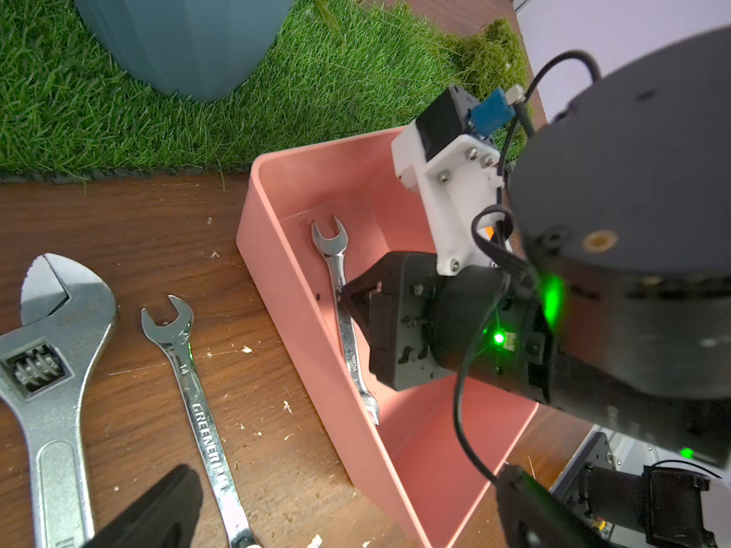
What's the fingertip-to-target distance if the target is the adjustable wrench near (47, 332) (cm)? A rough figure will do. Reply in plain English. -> Around 17 centimeters, I'd say.
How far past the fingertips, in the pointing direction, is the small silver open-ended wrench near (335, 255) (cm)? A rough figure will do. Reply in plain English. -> Estimated 19 centimeters.
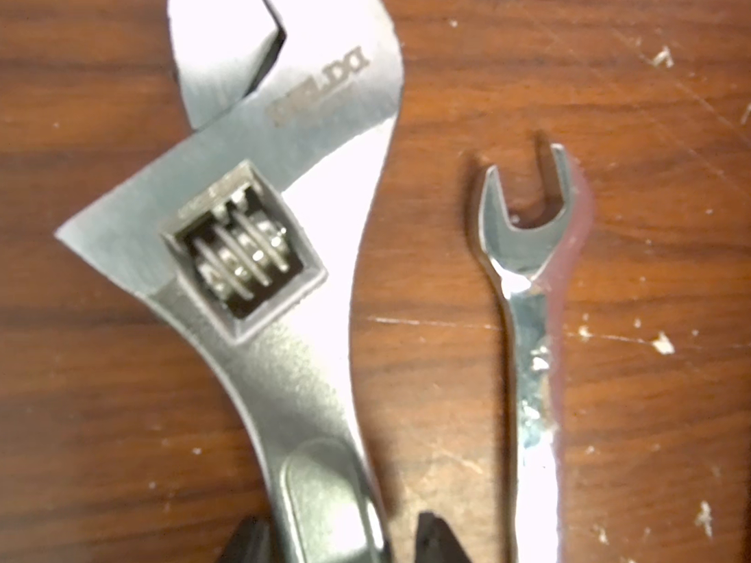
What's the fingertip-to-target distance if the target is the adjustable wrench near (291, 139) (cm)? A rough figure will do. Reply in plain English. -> Around 7 centimeters, I'd say.
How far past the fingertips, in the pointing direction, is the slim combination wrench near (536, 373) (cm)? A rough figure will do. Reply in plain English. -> Estimated 2 centimeters.
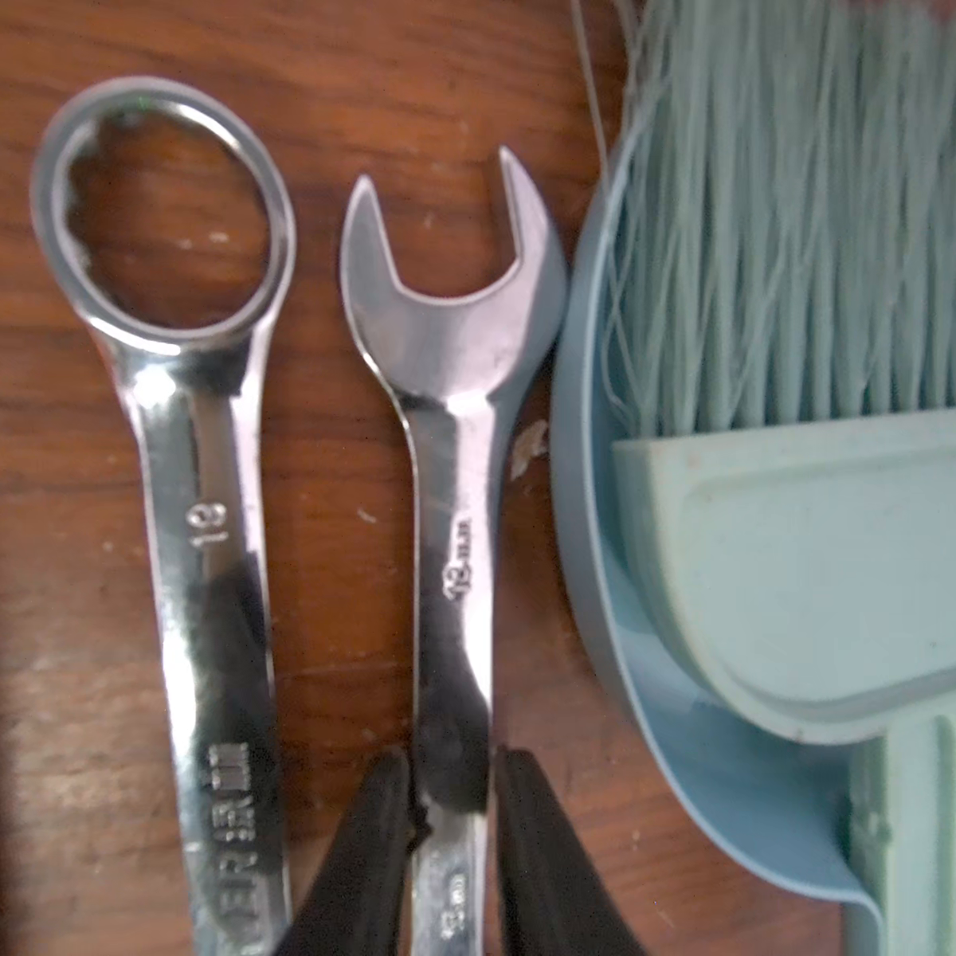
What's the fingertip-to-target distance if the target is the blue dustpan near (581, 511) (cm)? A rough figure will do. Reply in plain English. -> Around 5 centimeters, I'd say.
